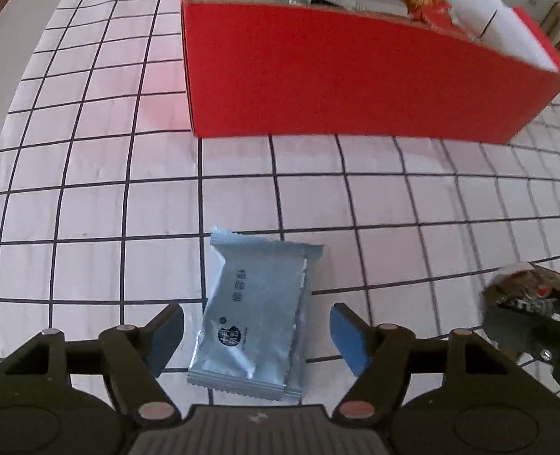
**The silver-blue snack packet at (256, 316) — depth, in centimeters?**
16.0 centimeters

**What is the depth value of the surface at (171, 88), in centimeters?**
22.9 centimeters

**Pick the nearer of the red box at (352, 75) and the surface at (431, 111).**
the red box at (352, 75)

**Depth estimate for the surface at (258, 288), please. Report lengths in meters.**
0.162 meters

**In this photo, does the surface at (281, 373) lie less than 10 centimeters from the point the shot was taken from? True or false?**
false

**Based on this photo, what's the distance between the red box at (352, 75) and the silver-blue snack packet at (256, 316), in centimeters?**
13.5 centimeters

